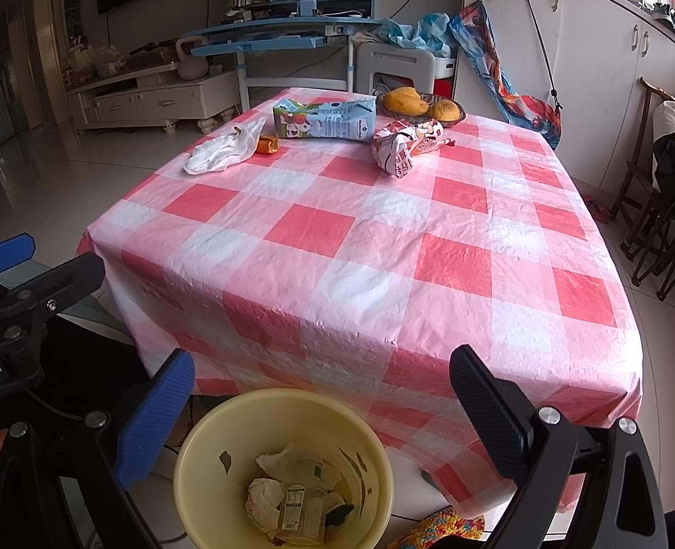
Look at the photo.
[INFO] the spot at 469,217 depth (from camera) (inches): 10.4
[INFO] measured depth of the yellow bin at 198,439 (inches): 11.2
[INFO] the milk carton at 322,120 camera depth (inches): 13.5
